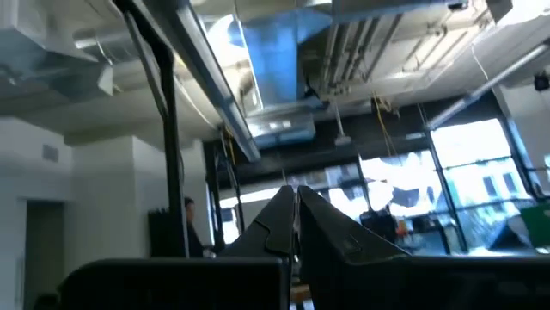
Q: what is distance of the surface at (465, 55) to the camera
[m]
A: 3.85
Q: The surface at (400, 235) and the surface at (179, 44): which of them is farther from the lens?
A: surface at (400, 235)
Q: Is the surface at (449, 218) at a shallower depth than the surface at (494, 57)? Reply YES or NO.
A: NO.
Q: In the actual world, the surface at (494, 57) is how far from the surface at (449, 218) (m)?
A: 2.53
Q: Give the depth of the surface at (454, 167) relative to the camera. [m]
A: 4.78
Q: What is the distance between the camera and the surface at (533, 115) (m)?
A: 4.25
